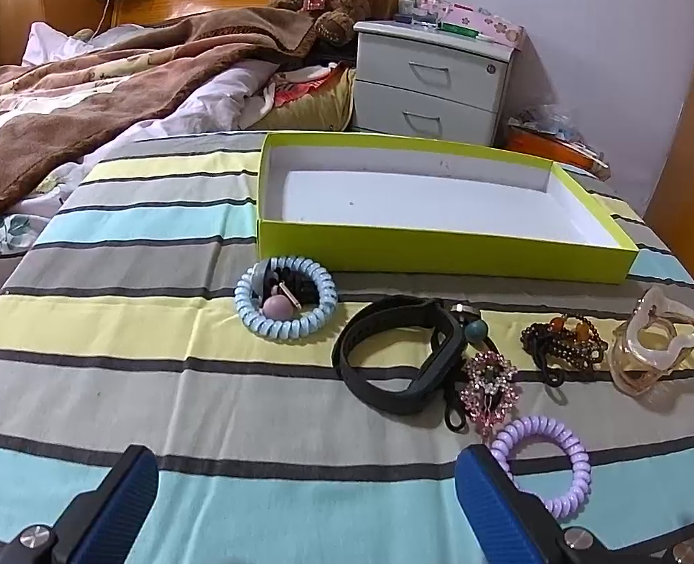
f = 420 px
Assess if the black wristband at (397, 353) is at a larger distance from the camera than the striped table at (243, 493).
Yes
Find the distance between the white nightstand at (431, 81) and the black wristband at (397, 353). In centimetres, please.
97.0 centimetres
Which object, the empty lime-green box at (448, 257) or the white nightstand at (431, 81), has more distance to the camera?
The white nightstand
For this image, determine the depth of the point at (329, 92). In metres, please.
1.038 metres
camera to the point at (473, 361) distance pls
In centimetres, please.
20.2 centimetres
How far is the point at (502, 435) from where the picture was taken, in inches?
6.6 inches
